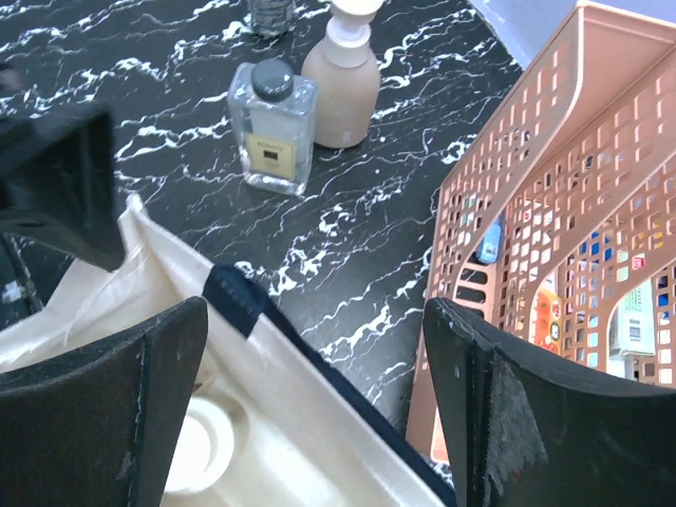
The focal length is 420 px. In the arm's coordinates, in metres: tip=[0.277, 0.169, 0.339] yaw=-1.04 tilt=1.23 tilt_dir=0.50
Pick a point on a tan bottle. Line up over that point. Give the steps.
Tan bottle: pixel (343, 90)
Spot straight below the gripper: (299, 372)
Error right in the picture: about 0.036 m
Error up in the picture: about 0.271 m
Picture right, in the arm's axes = (cos(yaw), sin(yaw)) = (cos(-1.04), sin(-1.04)) = (0.506, -0.862)
Picture up, in the arm's axes = (-sin(yaw), cos(yaw)) = (0.862, 0.506)
Move = error right * picture right + error up * picture up = 0.036 * (0.506, -0.862) + 0.271 * (0.862, 0.506) = (0.252, 0.106) m
Target = tip + move = (0.277, 0.169) + (0.252, 0.106) = (0.529, 0.275) m
Length of the move = sqrt(0.252^2 + 0.106^2) = 0.273 m
Lined up already (within 0.02 m)? 0.273 >= 0.02, so no
